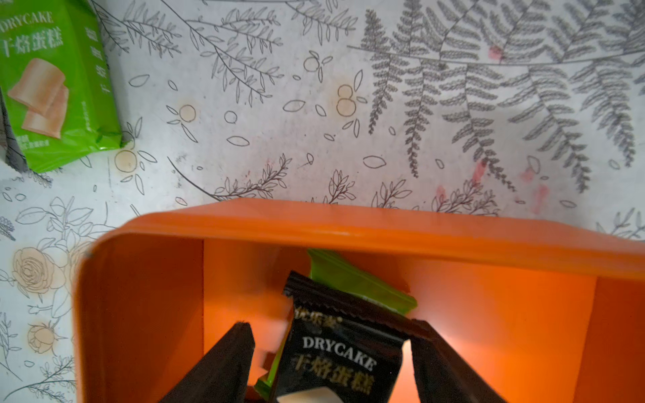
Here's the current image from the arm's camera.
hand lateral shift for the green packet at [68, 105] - left 0.119 m
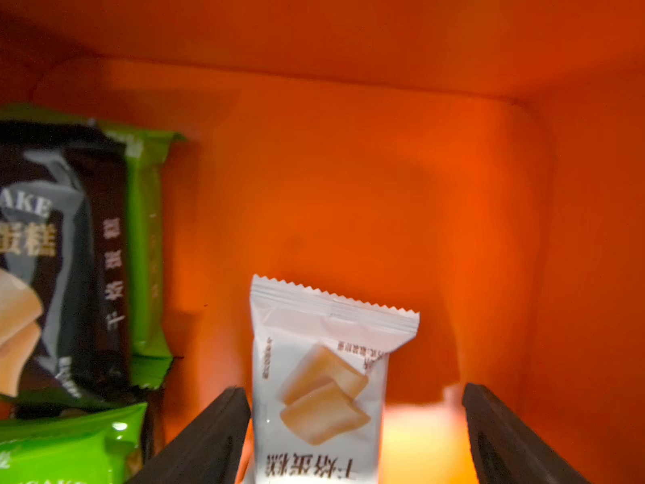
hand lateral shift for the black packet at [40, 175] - left 0.072 m
